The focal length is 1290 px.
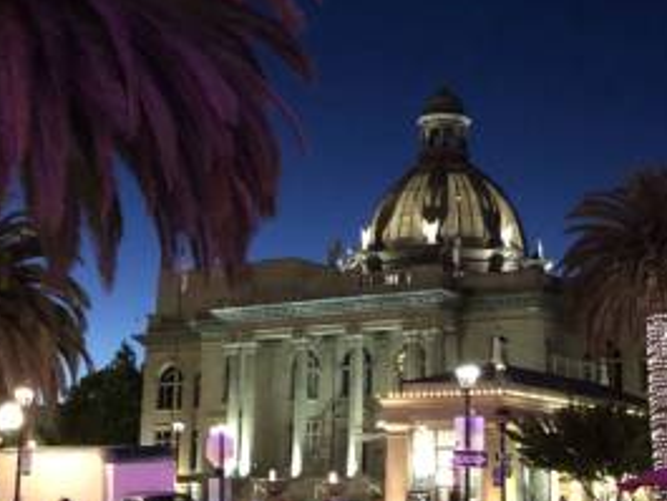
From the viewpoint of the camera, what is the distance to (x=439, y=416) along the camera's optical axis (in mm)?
66332

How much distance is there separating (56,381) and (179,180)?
24957 millimetres

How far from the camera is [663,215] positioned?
42.6m

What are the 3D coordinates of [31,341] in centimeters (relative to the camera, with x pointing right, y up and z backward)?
(-862, -257, -3760)

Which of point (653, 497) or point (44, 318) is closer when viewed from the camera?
point (44, 318)

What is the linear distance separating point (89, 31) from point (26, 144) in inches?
70.7

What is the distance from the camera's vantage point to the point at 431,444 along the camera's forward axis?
6931cm

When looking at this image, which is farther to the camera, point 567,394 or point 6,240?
point 567,394

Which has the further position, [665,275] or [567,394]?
[567,394]

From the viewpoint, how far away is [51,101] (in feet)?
47.9

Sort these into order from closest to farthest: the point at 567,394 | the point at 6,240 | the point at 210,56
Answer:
the point at 210,56
the point at 6,240
the point at 567,394

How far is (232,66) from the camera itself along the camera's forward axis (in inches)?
651

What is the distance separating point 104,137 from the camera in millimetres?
15236

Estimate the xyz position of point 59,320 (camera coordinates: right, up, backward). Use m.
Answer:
(-8.24, -2.10, -39.53)

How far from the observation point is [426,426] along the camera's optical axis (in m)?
66.9

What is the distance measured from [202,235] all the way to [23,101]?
3951 millimetres

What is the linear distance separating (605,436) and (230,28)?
40079 mm

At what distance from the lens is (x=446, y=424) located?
66265 millimetres

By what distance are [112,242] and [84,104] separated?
11.4 feet

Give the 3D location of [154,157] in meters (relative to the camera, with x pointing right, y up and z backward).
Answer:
(-2.31, 1.21, -16.83)

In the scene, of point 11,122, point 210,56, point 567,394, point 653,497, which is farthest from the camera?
point 567,394

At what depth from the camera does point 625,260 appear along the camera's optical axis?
42.8 m

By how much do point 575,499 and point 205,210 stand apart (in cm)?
5857
